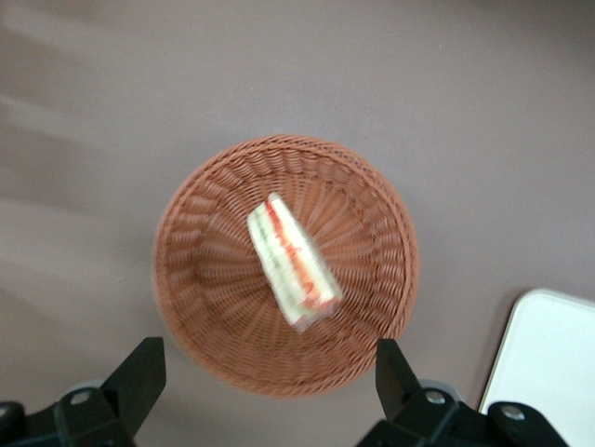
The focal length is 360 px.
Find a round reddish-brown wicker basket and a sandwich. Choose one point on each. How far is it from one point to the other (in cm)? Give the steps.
Round reddish-brown wicker basket: pixel (204, 280), depth ≈ 43.9 cm
Sandwich: pixel (293, 264), depth ≈ 34.4 cm
Difference in the image plane ≈ 11.4 cm
Depth difference = 43.9 − 34.4 = 9.5 cm
Straight-line distance = √(difference in the image plane² + depth difference²) = √(11.4² + 9.5²) = 14.8 cm
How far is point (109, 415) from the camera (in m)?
0.097
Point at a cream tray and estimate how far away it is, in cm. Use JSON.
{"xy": [554, 373], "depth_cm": 46.8}
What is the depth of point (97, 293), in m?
0.447
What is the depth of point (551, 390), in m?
0.470
